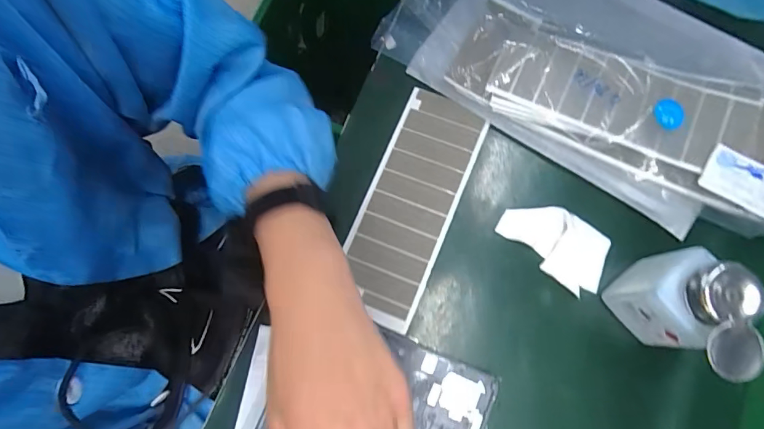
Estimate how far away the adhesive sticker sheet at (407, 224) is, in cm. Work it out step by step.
Endpoints: (454, 102), (370, 314)
True size ≈ 20.5 cm
Size in pixels = √((454 - 370)² + (314 - 102)²) = 228 px
Focal length ≈ 440 px
Distance from the camera = focal length · true size / size in pixels = 440 · 20.5 / 228 = 39.6 cm
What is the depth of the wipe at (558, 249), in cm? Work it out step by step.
Endpoints: (502, 214), (599, 285)
True size ≈ 10.3 cm
Size in pixels = √((599 - 502)² + (285 - 214)²) = 120 px
Distance from the camera = focal length · true size / size in pixels = 440 · 10.3 / 120 = 37.8 cm
